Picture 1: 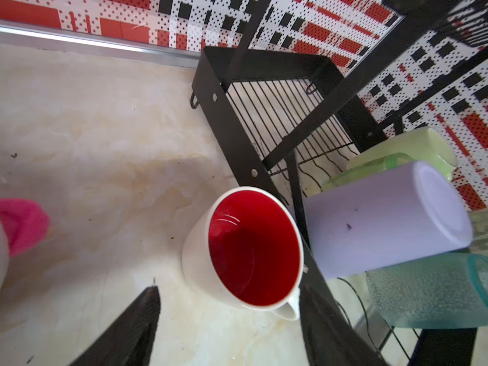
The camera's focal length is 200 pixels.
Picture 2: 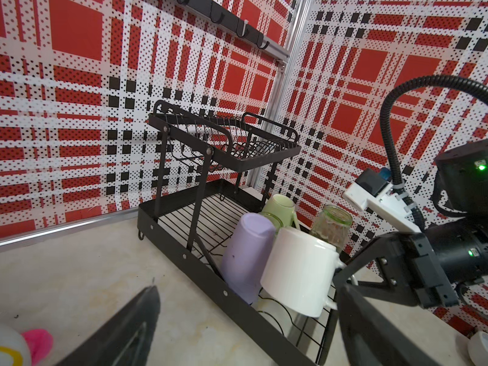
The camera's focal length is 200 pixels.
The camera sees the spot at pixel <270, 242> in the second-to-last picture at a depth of 20.0 centimeters.
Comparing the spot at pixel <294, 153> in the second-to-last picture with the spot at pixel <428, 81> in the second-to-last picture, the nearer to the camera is the spot at pixel <294, 153> in the second-to-last picture.
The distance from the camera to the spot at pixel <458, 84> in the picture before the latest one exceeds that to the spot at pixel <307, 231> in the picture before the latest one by 27.3 centimeters.
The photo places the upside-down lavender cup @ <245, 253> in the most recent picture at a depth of 31.6 centimeters.
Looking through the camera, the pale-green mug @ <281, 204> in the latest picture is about 47.4 centimeters away.
